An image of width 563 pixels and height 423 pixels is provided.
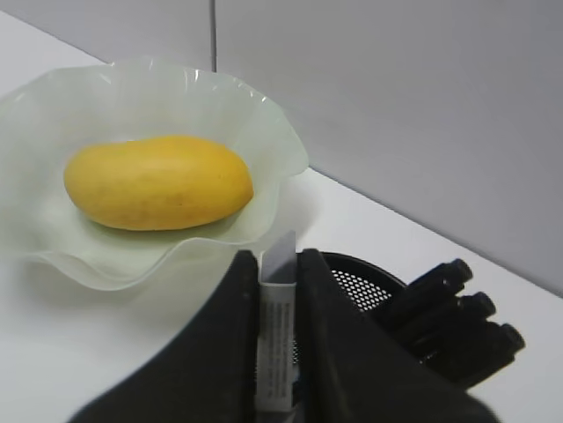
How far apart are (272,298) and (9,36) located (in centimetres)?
51.2

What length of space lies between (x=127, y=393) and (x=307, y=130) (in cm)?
29.2

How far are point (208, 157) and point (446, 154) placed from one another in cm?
15.3

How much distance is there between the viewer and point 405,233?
311 mm

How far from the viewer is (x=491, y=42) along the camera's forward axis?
232 millimetres

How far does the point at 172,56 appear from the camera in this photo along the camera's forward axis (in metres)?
0.39

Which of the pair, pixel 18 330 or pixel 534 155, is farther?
pixel 534 155

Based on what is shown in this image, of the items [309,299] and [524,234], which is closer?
[309,299]

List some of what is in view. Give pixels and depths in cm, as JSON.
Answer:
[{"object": "pen holder", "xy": [369, 285], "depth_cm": 16.5}, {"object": "eraser", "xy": [277, 338], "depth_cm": 11.2}]

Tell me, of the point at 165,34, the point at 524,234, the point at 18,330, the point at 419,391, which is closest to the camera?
the point at 419,391

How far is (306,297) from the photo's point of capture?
0.314 ft

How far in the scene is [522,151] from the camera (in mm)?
252

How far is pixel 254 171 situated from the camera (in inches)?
12.18

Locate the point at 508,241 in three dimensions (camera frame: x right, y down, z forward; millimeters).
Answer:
(149, 30, 287)

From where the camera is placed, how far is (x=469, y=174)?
0.914 ft

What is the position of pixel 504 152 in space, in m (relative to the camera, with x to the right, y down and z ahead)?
(0.131, -0.026, 0.258)

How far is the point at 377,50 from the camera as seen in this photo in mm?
271

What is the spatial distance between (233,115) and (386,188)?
13.3 centimetres
